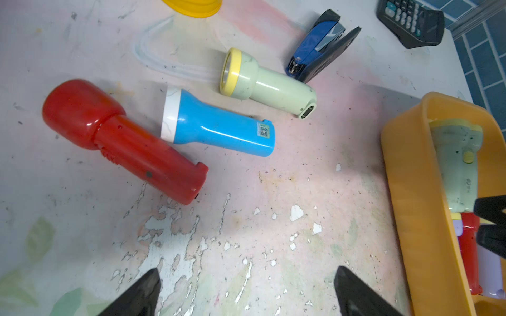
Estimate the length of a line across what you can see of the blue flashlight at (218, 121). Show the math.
Physical size ≈ 11.2 cm
Edge pixels: (163, 114), (274, 130)
Apparent size = √((274 - 163)² + (130 - 114)²) = 112 px
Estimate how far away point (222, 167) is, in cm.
20.0
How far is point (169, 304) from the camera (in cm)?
15.9
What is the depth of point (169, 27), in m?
0.209
